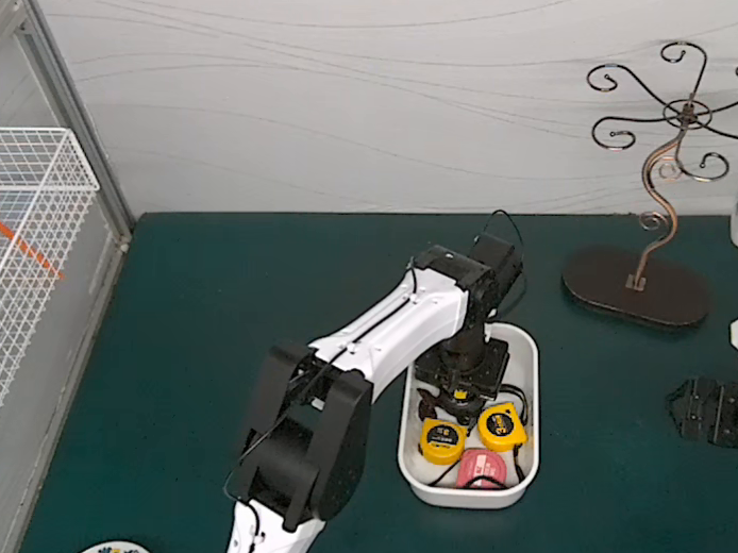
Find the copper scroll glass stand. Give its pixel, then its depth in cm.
(608, 281), 113.6 cm
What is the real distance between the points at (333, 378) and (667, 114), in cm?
52.6
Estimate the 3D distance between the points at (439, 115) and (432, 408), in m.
0.418
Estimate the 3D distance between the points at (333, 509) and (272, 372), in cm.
12.2
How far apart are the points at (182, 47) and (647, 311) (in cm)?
72.7
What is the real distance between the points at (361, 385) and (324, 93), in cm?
60.2
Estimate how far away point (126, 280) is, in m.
1.159
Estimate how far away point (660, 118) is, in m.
0.906
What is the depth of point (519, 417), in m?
0.987
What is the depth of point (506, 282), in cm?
87.4
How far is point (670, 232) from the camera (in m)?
1.033
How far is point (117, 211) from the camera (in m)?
1.205
